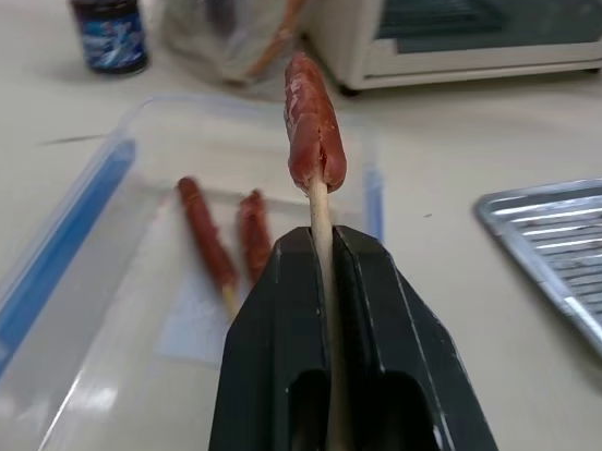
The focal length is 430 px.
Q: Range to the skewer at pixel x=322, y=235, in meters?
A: It's about 0.092 m away.
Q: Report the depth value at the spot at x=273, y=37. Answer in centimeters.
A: Around 34.1 cm.
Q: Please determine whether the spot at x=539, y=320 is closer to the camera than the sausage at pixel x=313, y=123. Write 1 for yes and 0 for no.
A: 0
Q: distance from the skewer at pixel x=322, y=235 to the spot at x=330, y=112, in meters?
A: Around 0.060 m.
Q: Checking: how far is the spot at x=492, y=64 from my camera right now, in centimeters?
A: Somewhere near 36.2 cm.
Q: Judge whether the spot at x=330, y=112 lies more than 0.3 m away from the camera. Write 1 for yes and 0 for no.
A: 0
